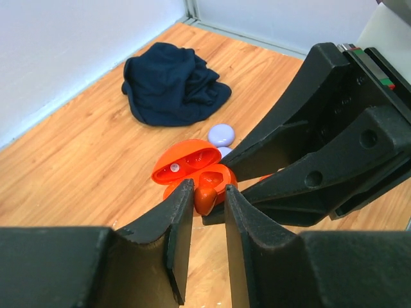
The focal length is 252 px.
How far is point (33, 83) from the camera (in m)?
0.57
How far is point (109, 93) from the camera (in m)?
0.61
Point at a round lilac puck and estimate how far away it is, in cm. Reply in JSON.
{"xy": [222, 135], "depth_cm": 45.7}
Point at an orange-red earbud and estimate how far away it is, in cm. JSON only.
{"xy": [206, 200], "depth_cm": 14.9}
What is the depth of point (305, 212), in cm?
16.8
